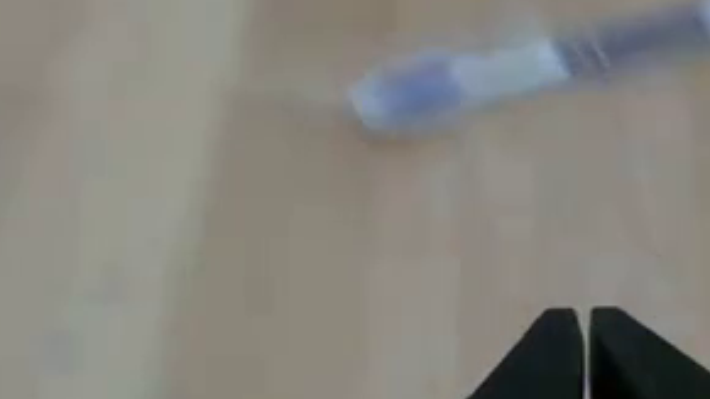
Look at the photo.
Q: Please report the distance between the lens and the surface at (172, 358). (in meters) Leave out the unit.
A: 0.202
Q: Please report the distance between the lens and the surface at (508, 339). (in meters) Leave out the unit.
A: 0.200
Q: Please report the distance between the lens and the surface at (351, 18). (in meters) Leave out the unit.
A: 0.250
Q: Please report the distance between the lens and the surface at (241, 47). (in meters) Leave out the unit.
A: 0.246
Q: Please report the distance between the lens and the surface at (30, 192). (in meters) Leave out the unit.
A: 0.225
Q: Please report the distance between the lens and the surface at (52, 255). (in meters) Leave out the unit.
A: 0.217
